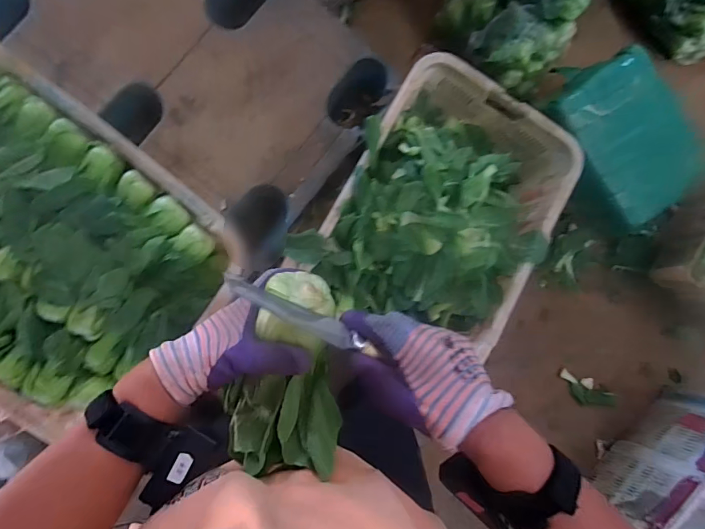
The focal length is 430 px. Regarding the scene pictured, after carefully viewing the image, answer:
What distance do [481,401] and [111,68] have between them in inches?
47.93

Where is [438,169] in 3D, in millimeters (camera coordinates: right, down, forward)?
(184, -203, 954)

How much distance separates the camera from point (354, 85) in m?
1.266

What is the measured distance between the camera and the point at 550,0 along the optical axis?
3.817 feet

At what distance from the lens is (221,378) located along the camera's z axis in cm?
34.2

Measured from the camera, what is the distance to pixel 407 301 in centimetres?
101.5

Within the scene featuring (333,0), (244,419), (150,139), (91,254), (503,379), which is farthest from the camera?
(503,379)

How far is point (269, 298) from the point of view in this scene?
0.320 meters

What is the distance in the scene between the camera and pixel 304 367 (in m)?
0.337

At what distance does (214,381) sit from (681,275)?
1.395m

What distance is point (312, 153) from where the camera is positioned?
114.7 cm

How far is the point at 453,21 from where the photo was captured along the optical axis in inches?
50.48

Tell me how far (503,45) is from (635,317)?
898 millimetres

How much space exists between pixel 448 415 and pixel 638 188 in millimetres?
1101

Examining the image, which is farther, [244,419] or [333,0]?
[333,0]

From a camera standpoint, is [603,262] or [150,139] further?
[603,262]

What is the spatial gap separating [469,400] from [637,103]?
1.165m

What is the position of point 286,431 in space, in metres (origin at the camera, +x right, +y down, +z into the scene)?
(-0.056, 0.142, 0.352)

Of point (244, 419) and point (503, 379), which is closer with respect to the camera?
point (244, 419)

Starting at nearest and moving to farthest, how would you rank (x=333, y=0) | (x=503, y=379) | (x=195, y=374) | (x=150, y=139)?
(x=195, y=374)
(x=150, y=139)
(x=333, y=0)
(x=503, y=379)

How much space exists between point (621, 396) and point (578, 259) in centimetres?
48.3

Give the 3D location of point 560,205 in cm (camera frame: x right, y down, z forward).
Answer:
(48.9, -13.5, 104.6)

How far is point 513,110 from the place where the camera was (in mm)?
1076
